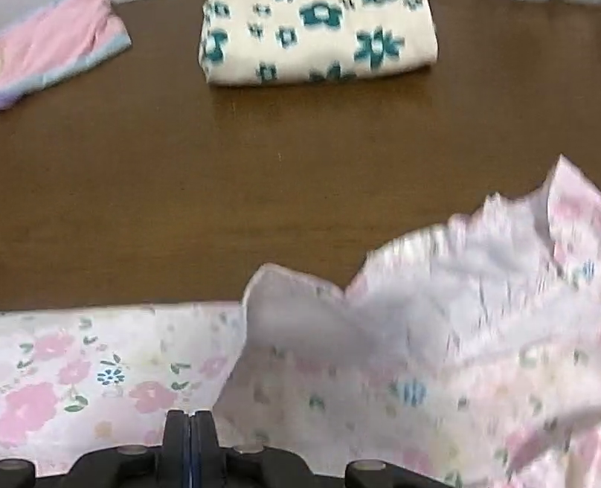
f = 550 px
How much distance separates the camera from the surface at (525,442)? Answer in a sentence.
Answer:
The range from the camera to the surface at (525,442) is 202 mm.
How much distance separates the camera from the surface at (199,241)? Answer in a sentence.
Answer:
The range from the camera to the surface at (199,241) is 291 mm.
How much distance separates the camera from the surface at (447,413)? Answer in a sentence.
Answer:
The range from the camera to the surface at (447,413) is 213 mm.
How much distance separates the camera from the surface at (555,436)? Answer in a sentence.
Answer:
The range from the camera to the surface at (555,436) is 203 mm.
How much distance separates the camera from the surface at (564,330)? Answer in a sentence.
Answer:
The range from the camera to the surface at (564,330) is 232 mm.
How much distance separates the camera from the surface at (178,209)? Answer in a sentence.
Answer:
The range from the camera to the surface at (178,209) is 308 mm.
